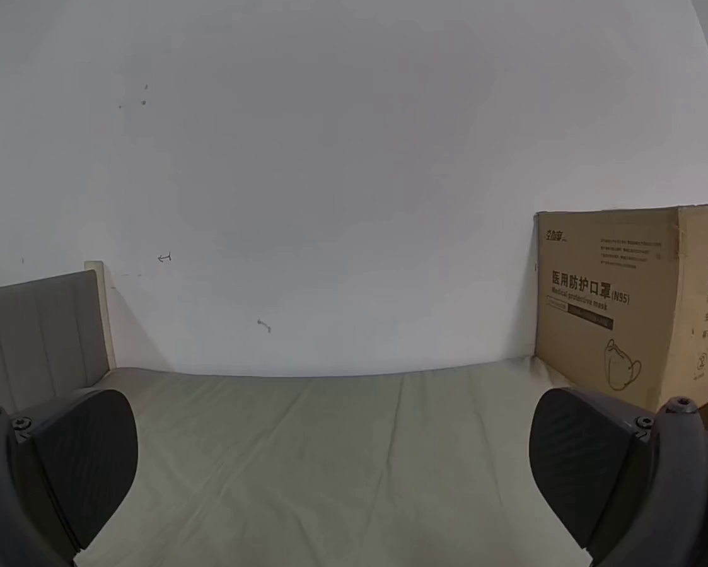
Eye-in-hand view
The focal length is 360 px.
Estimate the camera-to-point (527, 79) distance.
102.3 cm
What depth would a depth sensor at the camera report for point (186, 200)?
105.6 cm
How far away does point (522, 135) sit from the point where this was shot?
106.0 cm
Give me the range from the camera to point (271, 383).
108.2 cm
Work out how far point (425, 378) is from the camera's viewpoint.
109.2 cm
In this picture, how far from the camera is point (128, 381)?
101.4 cm
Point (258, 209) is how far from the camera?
107.1 cm
